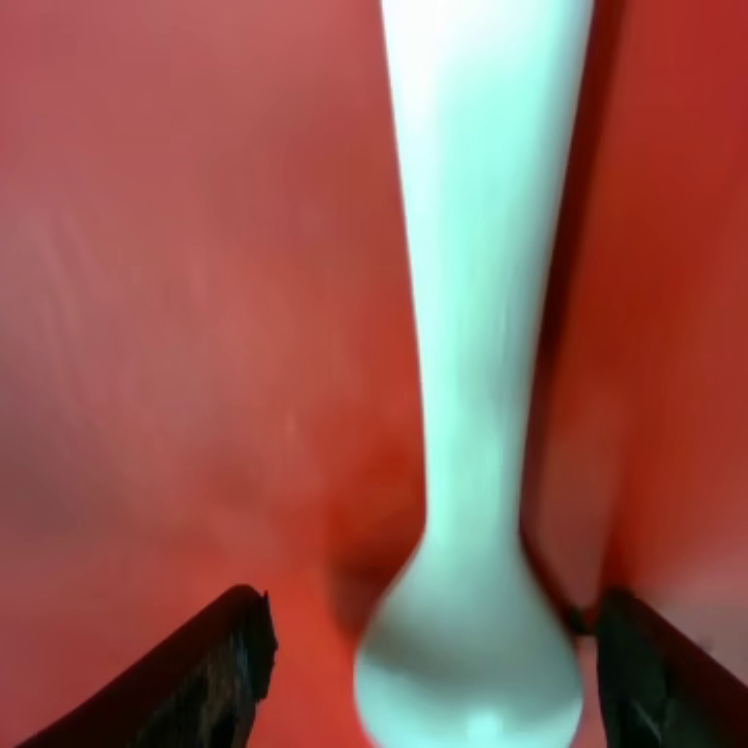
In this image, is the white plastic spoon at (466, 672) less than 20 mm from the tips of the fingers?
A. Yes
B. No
A.

